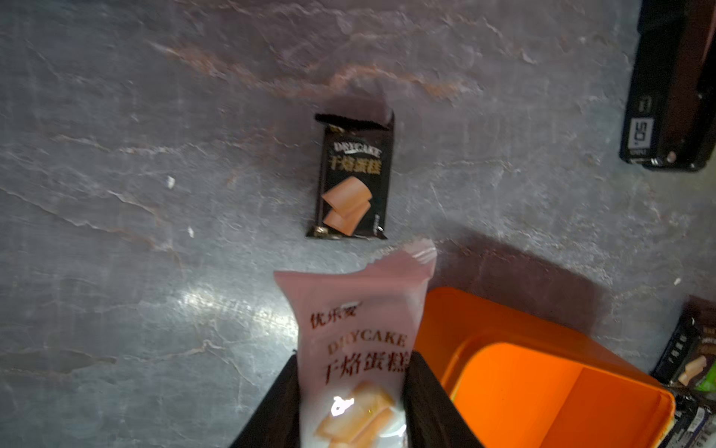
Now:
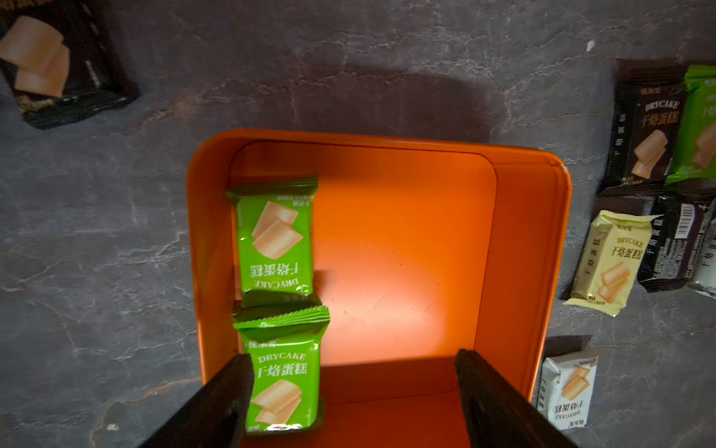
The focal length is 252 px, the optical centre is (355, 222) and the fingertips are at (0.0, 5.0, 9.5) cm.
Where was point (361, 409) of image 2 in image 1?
out of view
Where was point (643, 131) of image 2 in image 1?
[695, 355]
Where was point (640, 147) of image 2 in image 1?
[690, 364]
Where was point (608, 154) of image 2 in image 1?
[661, 355]
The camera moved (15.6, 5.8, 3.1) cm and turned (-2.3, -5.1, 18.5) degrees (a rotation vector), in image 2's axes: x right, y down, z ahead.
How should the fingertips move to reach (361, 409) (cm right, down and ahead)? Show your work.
Same point in image 1: out of view, so can't triangulate
Estimated depth ≈ 19.3 cm
Right of the camera ≈ 0.5 cm
Down from the camera ≈ 13.4 cm
From the fingertips = (right, down, depth) - fingertips = (0.5, 13.4, 19.3) - (0.0, 5.0, 9.5) = (0.5, 8.4, 9.8) cm
Would the fingertips close on that exact spot? no
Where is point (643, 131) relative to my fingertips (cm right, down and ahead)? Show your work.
Same point in image 1: (695, 355)
Lens distortion: small
With the camera's turn undone = (695, 355) rotated by (2.3, 5.1, -18.5) degrees = (790, 228)
Parallax in x = 790 - 643 = 147 px
Pixels from centre = 790 - 355 = 435 px
Depth = (focal length · move right - pixels from centre · move ahead) / parallax = (252 · 15.6 - 435 · 3.1) / 147 = (3931.2 - 1348.5) / 147 = 2582.7 / 147 = 17.6 cm
Right of the camera ≈ 20.2 cm
Down from the camera ≈ -5.9 cm
From the fingertips = (right, down, depth) - fingertips = (20.2, -5.9, 17.6) - (0.0, 5.0, 9.5) = (20.2, -10.9, 8.1) cm
Would the fingertips close on that exact spot? no
